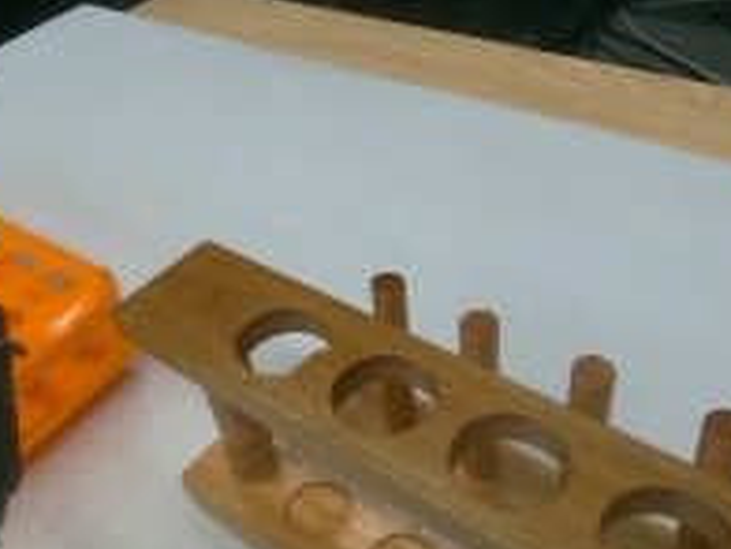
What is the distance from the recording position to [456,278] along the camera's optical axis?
325 mm

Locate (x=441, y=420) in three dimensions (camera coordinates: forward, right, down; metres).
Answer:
(0.163, 0.015, 0.029)

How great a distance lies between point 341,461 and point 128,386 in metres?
0.160

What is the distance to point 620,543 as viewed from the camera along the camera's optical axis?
21.5cm

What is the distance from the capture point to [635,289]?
30.8 cm

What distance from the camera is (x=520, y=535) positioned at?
14.2 cm

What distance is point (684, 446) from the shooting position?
25.4cm

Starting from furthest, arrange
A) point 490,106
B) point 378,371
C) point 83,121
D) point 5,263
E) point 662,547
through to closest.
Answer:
1. point 83,121
2. point 490,106
3. point 5,263
4. point 662,547
5. point 378,371

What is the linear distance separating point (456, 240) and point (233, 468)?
0.146m

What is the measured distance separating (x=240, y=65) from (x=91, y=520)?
0.320m

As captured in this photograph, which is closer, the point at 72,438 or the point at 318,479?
the point at 318,479

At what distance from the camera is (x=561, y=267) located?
32.3cm

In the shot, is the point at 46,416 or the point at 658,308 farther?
the point at 658,308

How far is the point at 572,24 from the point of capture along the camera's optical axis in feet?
5.674

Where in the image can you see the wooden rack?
(460, 464)

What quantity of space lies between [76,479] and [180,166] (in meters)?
0.194

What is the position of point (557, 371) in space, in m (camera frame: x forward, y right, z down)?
(0.282, 0.065, 0.033)

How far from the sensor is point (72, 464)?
10.76 inches
